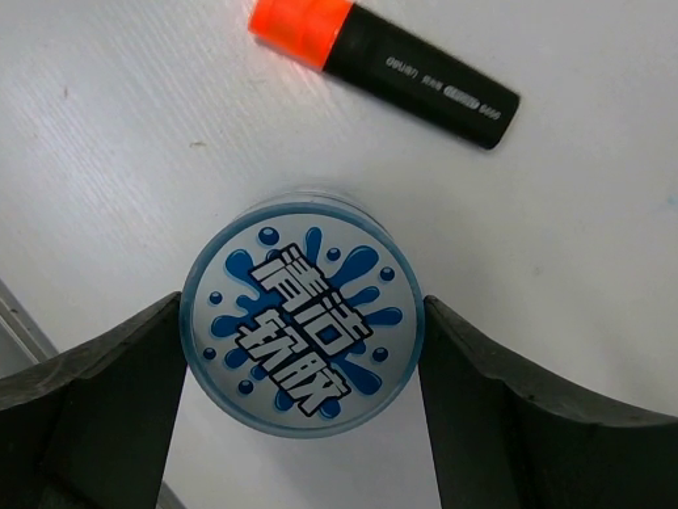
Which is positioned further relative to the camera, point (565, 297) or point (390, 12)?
point (565, 297)

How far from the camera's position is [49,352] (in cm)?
23.0

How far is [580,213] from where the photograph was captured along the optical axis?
21.2 cm

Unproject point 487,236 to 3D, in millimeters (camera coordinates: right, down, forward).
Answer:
(61, -7, 215)

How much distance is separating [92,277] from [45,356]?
0.152 ft

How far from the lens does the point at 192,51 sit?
0.200 m

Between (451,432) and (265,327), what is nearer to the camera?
(451,432)

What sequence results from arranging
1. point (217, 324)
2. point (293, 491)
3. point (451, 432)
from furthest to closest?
point (293, 491) > point (217, 324) > point (451, 432)

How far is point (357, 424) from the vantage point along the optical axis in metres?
0.136

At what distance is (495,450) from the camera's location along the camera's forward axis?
3.19 inches

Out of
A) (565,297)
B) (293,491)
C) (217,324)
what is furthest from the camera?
(293,491)

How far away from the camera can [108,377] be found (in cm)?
9.0

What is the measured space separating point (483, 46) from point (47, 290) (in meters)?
0.210

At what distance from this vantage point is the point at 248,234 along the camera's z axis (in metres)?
0.125

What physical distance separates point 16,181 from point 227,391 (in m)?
0.149

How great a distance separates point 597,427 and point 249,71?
0.184 metres

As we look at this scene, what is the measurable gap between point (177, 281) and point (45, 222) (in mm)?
62

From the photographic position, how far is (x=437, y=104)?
19.2cm

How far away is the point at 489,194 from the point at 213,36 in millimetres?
128

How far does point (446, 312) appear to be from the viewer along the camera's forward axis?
0.420 ft

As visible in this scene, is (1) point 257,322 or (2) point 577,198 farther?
(2) point 577,198

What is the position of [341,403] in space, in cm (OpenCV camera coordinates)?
(0.1, 3.9, 13.5)

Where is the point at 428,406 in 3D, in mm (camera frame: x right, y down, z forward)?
(22, 38, 131)
